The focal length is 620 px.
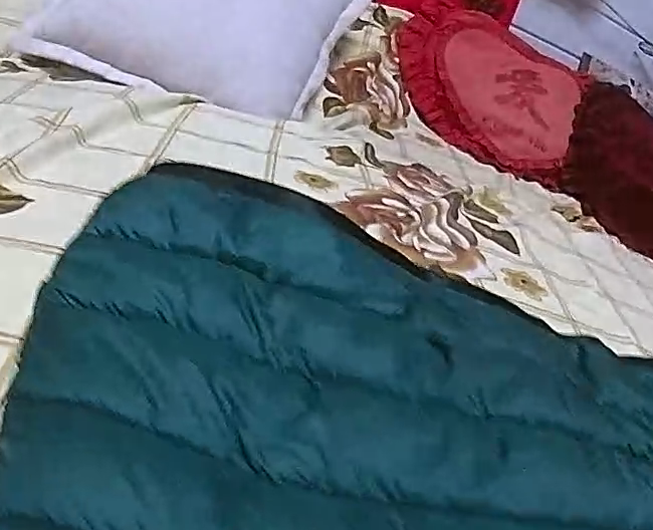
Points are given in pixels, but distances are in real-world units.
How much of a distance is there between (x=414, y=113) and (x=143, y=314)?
0.997 metres

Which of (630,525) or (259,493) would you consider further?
(630,525)

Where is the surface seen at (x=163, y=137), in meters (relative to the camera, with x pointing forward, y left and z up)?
(0.601, 0.158, 0.133)

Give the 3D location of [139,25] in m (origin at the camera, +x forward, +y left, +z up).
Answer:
(0.731, 0.222, 0.318)

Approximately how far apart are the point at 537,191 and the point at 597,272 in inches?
15.02

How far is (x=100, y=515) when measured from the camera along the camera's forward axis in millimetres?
139

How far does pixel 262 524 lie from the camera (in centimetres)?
15.4

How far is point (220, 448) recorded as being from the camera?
17.2cm

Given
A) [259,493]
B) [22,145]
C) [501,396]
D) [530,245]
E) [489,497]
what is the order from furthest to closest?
1. [530,245]
2. [22,145]
3. [501,396]
4. [489,497]
5. [259,493]

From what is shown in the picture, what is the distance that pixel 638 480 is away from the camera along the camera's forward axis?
0.214 meters

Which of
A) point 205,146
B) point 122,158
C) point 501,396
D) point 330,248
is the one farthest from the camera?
point 205,146

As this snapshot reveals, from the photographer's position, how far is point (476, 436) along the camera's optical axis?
0.669ft

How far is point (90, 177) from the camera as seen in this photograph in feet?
1.572

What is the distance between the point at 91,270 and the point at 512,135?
103.5 centimetres

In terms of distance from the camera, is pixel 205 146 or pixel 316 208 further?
pixel 205 146

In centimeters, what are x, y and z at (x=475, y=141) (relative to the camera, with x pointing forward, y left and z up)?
(112.0, -28.1, 23.6)

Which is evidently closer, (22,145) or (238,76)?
(22,145)

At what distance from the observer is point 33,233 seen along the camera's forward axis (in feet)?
1.261

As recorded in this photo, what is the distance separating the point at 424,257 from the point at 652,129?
1019mm

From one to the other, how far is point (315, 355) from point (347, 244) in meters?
0.063

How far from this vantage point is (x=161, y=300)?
0.209 meters

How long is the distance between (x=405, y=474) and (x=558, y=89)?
1155mm

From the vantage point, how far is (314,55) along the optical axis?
852 millimetres
